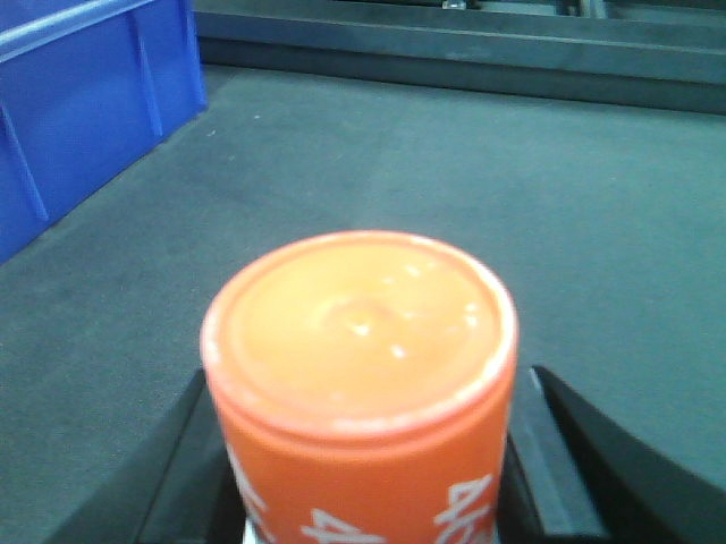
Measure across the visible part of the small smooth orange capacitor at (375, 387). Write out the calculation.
Real size ≈ 4.1 cm
Endpoints: (209, 387), (513, 387)
Size in the image = 513 - 209 = 304 px
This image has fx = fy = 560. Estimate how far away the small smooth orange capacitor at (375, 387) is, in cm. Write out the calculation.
Distance = focal length × real size / size in the image = 560 × 4.1 / 304 = 7.6 cm
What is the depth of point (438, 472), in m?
0.072
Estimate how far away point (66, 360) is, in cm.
39.9
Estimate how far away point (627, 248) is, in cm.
50.6
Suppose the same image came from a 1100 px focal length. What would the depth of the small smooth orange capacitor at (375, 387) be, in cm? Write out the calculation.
Distance = focal length × real size / size in the image = 1100 × 4.1 / 304 = 14.8 cm
